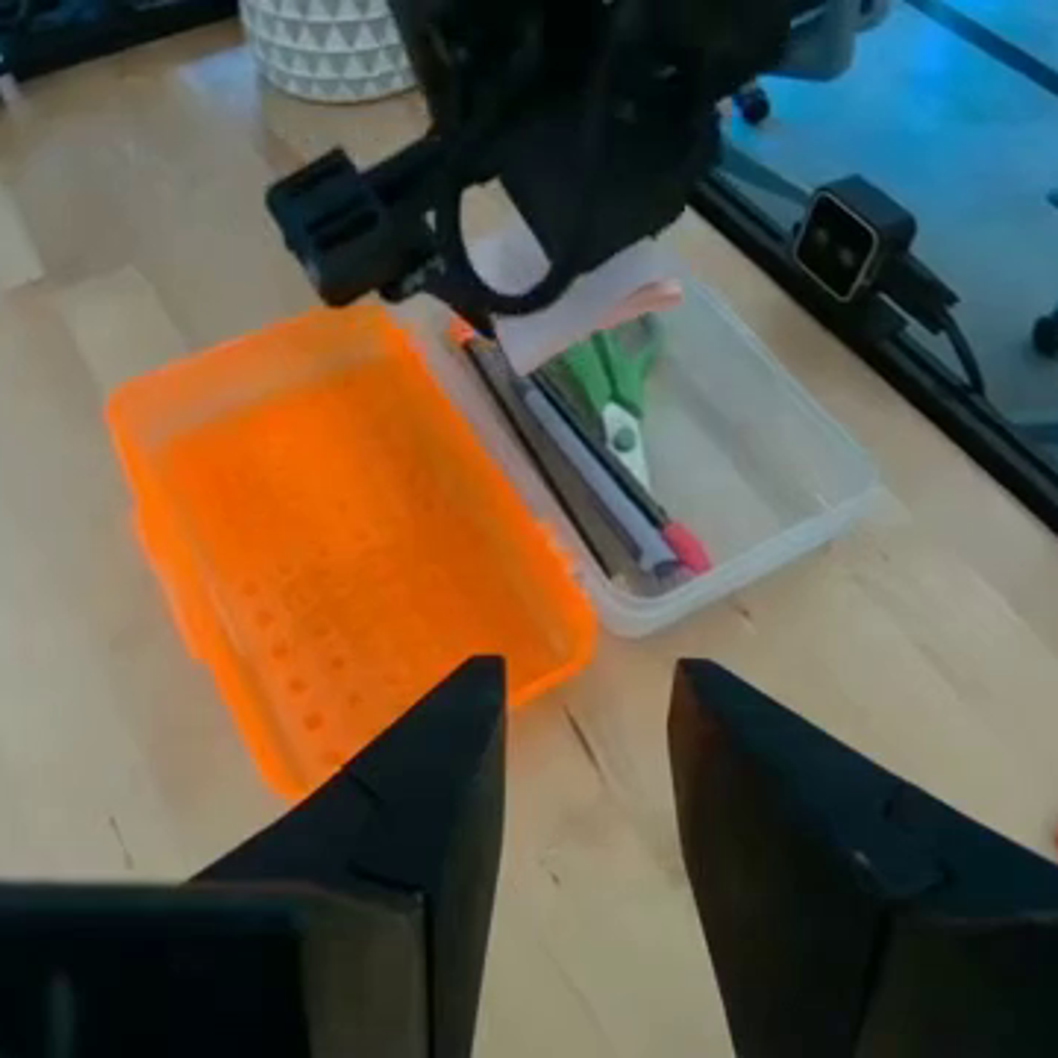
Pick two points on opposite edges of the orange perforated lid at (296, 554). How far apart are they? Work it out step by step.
Physical size: about 14.8 cm
Edges: (170, 609), (497, 469)
Size in the image = sqrt((497 - 170)^2 + (609 - 469)^2) = 356 px
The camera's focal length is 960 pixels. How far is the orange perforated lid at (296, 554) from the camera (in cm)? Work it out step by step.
Depth = focal length * physical size / size in the image = 960 * 14.8 / 356 = 39.9 cm
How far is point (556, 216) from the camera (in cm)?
27.2
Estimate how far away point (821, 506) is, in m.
0.423
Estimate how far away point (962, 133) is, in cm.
191.7
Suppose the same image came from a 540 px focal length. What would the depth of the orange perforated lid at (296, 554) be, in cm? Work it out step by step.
Depth = focal length * physical size / size in the image = 540 * 14.8 / 356 = 22.4 cm
